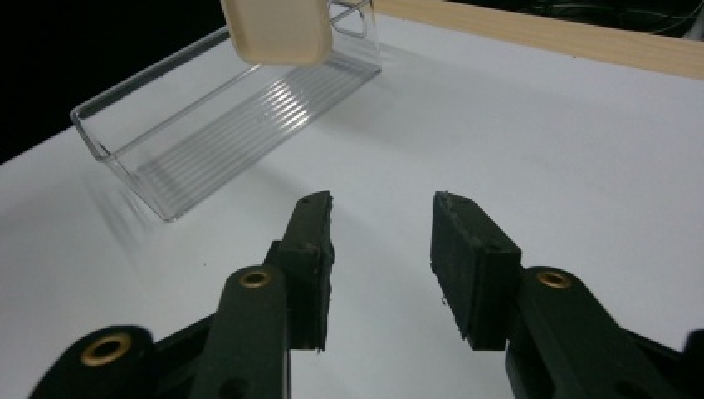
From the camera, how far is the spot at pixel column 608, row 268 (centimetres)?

About 19.1 cm

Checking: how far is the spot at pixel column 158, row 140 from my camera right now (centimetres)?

About 25.2 cm

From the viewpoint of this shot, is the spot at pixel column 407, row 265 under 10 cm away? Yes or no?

No

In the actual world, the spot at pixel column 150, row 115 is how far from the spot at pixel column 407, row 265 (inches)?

About 10.9 in

